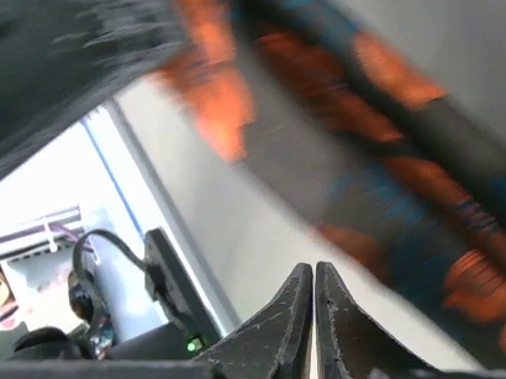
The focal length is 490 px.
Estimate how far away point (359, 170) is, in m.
0.096
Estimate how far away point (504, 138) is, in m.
0.116
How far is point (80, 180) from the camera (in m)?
0.566
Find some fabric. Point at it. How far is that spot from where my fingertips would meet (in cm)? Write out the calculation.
Where the fingertips would meet: at (313, 271), depth ≈ 14.9 cm
Fabric: at (299, 95), depth ≈ 10.0 cm
Ahead = object depth - fingertip depth = 10.0 - 14.9 = -4.9 cm
Right of the fingertips ≈ -0.2 cm
Down from the fingertips ≈ -4.3 cm
Straight-line distance = √(ahead² + right² + down²) = √((-4.9)² + (-0.2)² + (-4.3)²) = 6.5 cm
